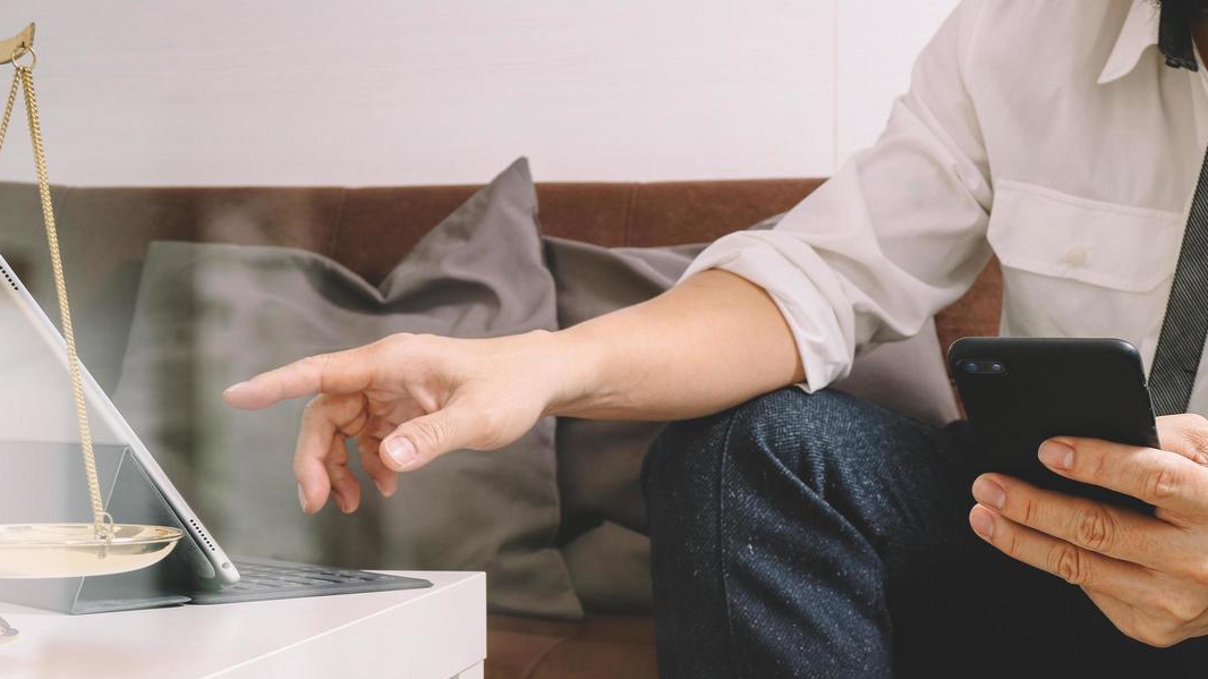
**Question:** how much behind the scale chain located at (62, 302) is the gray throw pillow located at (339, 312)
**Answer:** 19.0 inches farther.

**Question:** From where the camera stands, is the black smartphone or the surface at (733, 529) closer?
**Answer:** The black smartphone sits closer.

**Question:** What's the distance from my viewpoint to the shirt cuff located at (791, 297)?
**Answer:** About 32.6 inches from the camera.

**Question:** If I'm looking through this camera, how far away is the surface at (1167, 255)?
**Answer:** That's 34.2 inches.

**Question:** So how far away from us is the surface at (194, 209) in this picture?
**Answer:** It's roughly 46.1 inches from the lens.

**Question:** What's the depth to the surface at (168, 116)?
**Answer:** 50.1 inches.

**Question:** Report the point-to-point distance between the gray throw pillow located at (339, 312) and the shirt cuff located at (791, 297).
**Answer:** About 13.0 inches apart.

